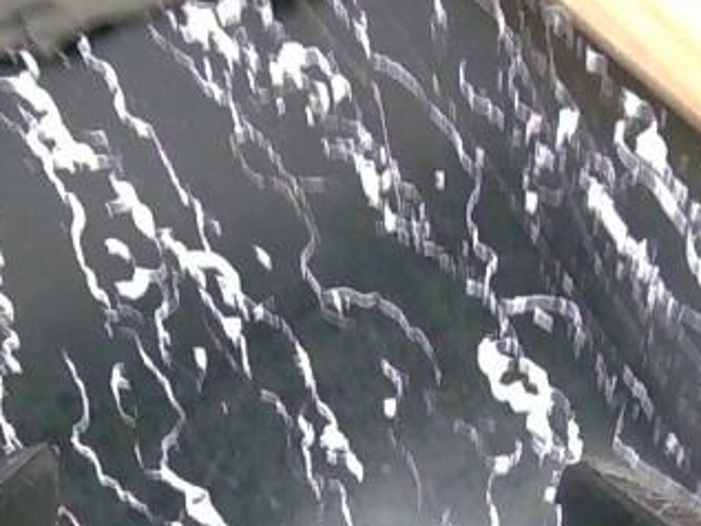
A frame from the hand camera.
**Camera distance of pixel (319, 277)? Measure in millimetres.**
Its depth is about 421 mm.

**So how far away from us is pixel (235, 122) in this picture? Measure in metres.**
It's roughly 0.451 m from the lens.

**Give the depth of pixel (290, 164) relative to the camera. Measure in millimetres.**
445 mm, roughly.

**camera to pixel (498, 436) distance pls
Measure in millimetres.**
Approximately 399 mm.

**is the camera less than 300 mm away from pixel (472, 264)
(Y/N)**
N

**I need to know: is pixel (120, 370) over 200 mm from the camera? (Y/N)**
Y

